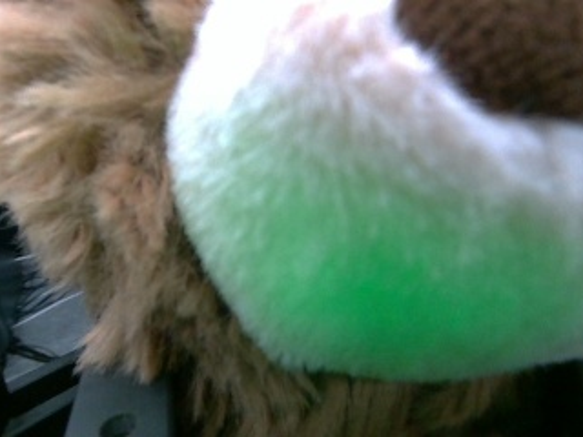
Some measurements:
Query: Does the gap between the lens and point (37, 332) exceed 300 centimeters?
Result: No
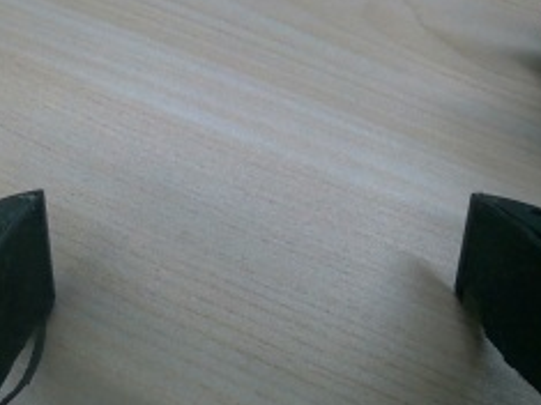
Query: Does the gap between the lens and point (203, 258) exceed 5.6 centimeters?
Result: Yes
